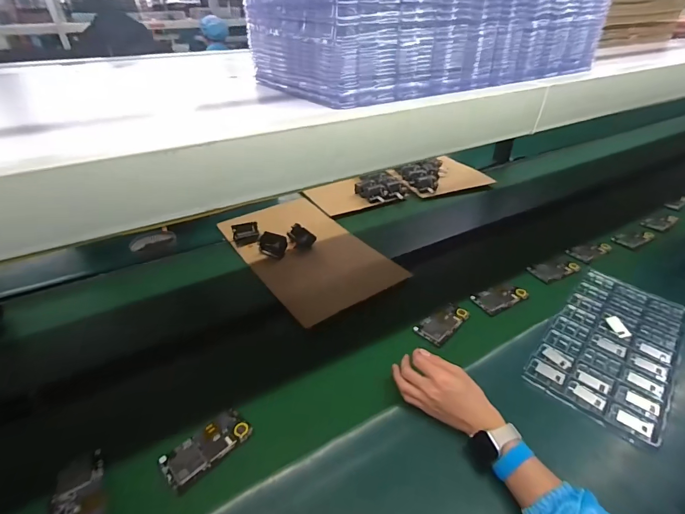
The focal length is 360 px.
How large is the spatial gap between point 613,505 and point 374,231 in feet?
2.43

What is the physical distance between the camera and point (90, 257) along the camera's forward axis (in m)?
0.99

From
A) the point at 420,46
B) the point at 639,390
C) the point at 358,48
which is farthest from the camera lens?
the point at 639,390

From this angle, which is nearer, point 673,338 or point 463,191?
point 673,338

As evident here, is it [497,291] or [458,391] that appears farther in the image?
[497,291]

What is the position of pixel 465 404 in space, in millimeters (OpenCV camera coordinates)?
(180, 215, 531)

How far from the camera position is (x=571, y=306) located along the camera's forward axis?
0.76 metres

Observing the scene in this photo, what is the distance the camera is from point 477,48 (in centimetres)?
35.9

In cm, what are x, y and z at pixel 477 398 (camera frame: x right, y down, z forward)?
(19.9, 20.8, 53.6)

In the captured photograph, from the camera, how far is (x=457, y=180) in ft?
4.22

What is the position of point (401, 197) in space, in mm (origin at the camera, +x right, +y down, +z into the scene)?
(191, -194, 1185)

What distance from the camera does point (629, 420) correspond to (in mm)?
564

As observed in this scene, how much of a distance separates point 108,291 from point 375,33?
2.886 feet

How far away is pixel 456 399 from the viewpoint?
533 millimetres

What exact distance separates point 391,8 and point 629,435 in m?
0.66

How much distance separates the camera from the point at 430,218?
1099 millimetres

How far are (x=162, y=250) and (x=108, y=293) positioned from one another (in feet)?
0.54

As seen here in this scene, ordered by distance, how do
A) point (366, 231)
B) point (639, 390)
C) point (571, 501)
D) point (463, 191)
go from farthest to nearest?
point (463, 191)
point (366, 231)
point (639, 390)
point (571, 501)

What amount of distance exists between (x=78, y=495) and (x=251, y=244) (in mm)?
627

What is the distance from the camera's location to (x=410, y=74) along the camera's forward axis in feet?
1.09

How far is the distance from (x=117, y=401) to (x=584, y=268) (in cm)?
114.2

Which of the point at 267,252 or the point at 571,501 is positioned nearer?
the point at 571,501

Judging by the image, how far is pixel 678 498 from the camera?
462 millimetres
